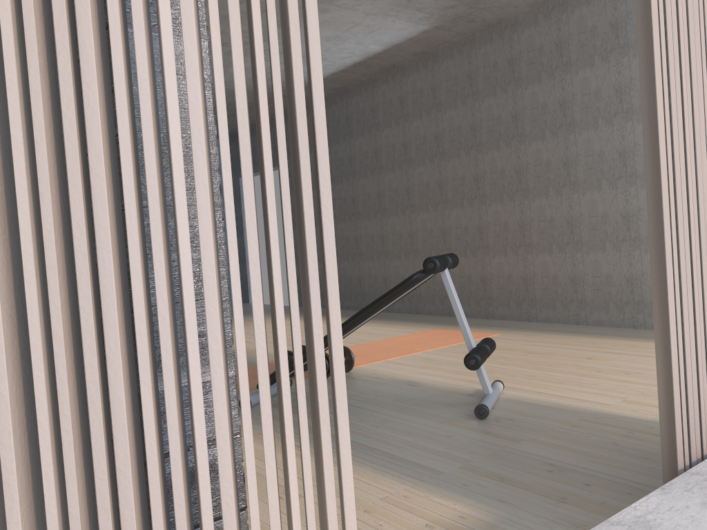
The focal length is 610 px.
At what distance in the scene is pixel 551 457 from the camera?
2244 mm

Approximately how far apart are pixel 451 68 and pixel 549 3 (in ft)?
3.92

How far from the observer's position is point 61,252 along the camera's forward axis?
2.11 ft

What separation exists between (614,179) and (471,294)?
1860 mm

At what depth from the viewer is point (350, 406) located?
3163mm

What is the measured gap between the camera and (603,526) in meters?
1.16

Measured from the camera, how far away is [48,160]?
2.05ft

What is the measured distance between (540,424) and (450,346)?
2040 millimetres

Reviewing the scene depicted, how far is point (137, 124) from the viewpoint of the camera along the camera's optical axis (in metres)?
1.19

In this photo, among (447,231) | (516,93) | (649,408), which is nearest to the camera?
(649,408)

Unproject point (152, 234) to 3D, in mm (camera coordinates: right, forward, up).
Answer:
(-227, 690, 35)

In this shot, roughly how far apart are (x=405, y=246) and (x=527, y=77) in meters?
2.28

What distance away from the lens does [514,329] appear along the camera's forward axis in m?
5.27

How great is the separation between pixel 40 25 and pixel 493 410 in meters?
2.63

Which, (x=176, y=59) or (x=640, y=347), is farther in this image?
(x=640, y=347)

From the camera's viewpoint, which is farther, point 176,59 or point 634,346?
point 634,346

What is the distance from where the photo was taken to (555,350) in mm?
4229

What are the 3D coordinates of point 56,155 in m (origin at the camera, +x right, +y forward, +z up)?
(-0.32, 0.65, 0.12)

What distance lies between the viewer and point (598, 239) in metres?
5.03

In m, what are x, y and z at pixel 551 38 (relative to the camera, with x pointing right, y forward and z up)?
(1.69, 5.23, 1.94)

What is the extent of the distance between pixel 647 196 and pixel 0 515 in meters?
1.42

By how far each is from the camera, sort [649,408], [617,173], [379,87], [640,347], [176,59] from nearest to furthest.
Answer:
1. [176,59]
2. [649,408]
3. [640,347]
4. [617,173]
5. [379,87]

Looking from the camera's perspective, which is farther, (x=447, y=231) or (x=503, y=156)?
(x=447, y=231)
